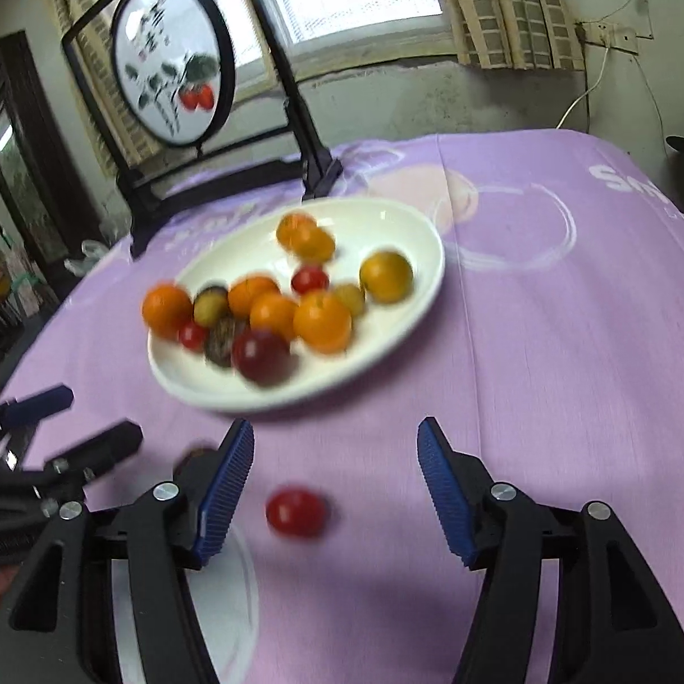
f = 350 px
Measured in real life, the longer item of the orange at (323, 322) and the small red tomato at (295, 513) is the orange.
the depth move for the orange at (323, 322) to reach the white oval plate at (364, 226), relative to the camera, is farther
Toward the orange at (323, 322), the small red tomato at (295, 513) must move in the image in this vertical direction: up.
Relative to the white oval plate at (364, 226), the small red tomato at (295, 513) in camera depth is closer.
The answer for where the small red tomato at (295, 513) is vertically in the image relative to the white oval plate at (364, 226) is down.
